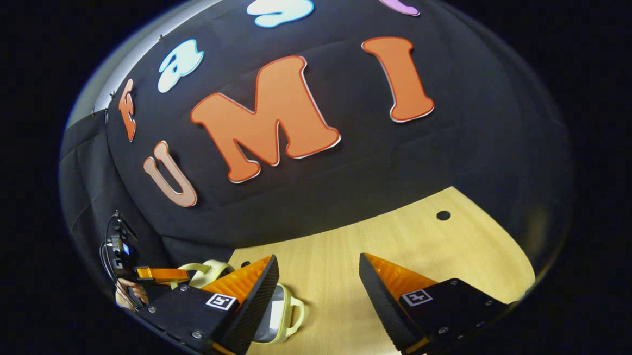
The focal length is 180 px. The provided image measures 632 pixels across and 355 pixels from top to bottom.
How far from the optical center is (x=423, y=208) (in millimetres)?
598

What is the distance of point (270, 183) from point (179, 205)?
469mm

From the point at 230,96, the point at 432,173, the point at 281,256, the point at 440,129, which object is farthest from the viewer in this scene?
the point at 281,256

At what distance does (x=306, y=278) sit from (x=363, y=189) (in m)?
0.419

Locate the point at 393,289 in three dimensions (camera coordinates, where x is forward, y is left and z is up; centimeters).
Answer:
(8.3, -5.2, -8.3)

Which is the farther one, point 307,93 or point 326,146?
point 326,146

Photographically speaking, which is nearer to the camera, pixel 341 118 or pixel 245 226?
pixel 341 118

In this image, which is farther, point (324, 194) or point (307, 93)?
point (324, 194)

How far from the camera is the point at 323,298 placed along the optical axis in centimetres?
43.3

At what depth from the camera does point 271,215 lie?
0.624 m

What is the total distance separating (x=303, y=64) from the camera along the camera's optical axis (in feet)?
1.184

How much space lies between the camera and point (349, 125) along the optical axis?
0.458m

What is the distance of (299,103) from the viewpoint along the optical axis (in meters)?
0.417

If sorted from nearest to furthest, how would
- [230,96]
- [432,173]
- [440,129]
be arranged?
[230,96] < [440,129] < [432,173]

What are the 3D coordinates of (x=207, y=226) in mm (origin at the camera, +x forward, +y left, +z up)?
(637, 482, -246)

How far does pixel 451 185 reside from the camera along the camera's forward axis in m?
0.599

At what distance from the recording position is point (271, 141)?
467 millimetres

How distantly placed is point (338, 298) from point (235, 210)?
513mm

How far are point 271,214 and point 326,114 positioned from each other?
1.431ft

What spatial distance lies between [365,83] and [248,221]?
2.222 feet

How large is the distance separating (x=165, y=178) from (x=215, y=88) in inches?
18.12

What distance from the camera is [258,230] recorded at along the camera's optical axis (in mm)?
662

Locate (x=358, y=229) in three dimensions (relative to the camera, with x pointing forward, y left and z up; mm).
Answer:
(663, -176, -238)
